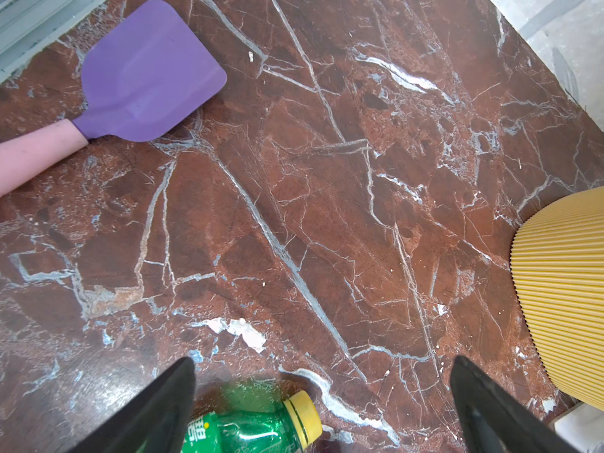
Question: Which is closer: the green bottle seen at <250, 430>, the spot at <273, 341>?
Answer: green bottle seen at <250, 430>

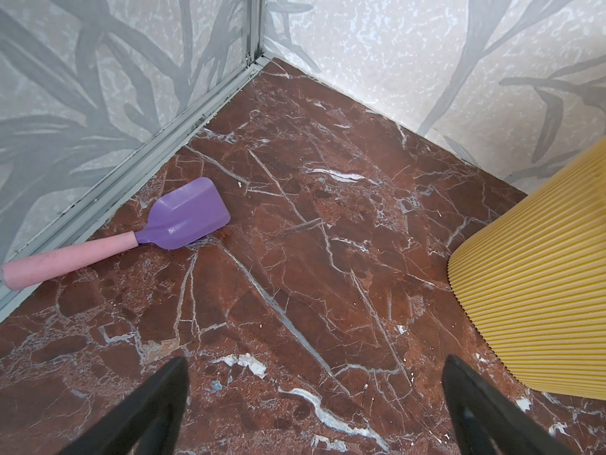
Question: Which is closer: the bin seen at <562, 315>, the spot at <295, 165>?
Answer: bin seen at <562, 315>

